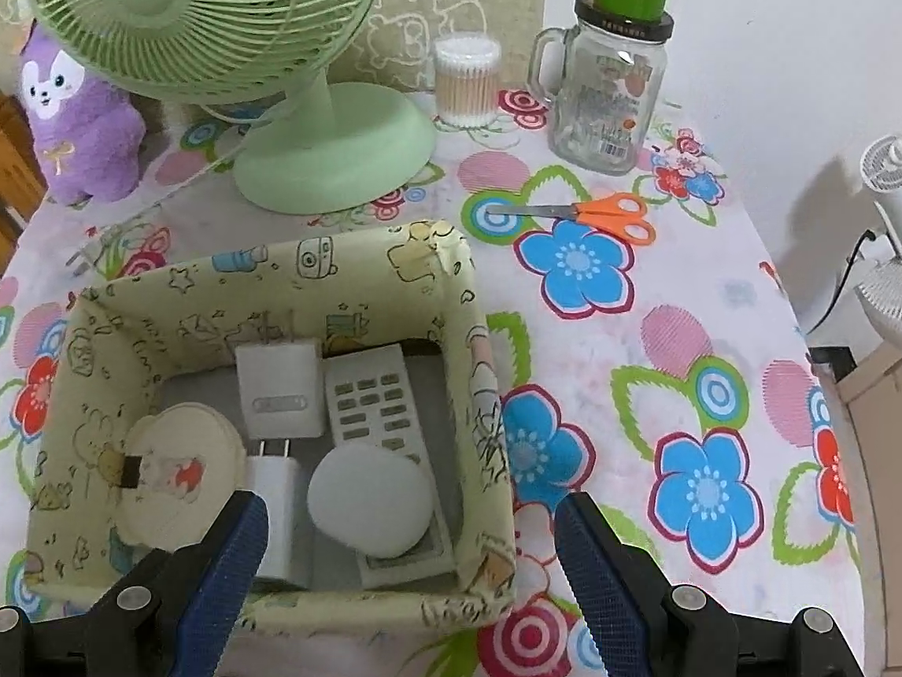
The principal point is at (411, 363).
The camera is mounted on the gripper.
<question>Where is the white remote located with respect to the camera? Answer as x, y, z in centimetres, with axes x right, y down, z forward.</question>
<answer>(-1.7, 1.2, 24.0)</answer>
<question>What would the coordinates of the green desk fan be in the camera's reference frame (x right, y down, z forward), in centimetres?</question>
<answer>(-8.5, -16.9, 16.5)</answer>
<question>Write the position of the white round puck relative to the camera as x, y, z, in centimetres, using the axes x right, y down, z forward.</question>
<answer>(-1.6, 5.4, 20.0)</answer>
